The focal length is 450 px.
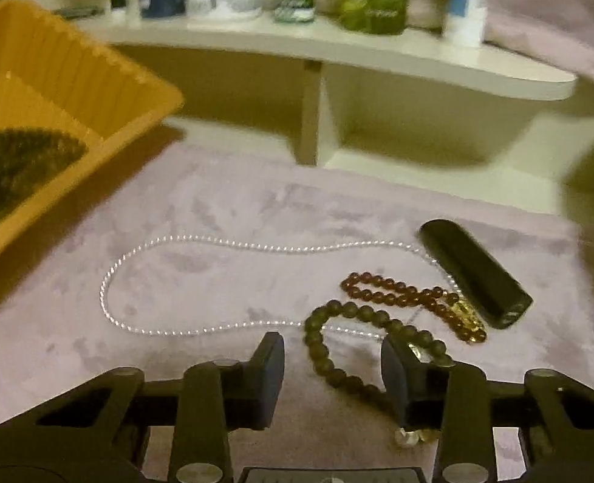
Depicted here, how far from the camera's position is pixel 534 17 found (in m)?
0.26

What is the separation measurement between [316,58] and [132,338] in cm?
19.8

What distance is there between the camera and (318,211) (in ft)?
0.93

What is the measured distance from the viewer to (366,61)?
0.26m

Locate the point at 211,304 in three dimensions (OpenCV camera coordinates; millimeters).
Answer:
(-43, 31, 221)

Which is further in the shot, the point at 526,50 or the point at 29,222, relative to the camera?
the point at 526,50

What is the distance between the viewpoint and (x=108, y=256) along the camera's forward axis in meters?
0.25

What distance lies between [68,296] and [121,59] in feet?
0.67

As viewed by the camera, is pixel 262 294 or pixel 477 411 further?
pixel 262 294

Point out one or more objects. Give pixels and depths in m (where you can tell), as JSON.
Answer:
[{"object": "red-brown bead bracelet", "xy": [411, 292]}, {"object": "white pearl necklace", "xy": [187, 239]}, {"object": "cream shelf", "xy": [393, 57], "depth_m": 0.253}, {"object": "dark olive bead bracelet", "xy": [322, 352]}, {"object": "black tube", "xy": [475, 273], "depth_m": 0.217}]

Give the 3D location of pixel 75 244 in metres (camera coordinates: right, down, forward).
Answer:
(-0.136, 0.002, 0.253)

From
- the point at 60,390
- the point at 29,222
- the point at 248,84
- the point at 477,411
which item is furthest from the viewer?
the point at 248,84

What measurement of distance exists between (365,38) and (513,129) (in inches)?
5.98

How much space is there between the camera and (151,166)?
328mm

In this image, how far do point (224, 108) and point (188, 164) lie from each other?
114 millimetres

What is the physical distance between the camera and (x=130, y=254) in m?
0.25

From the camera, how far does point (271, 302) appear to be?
0.22 meters

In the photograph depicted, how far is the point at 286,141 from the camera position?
0.37m
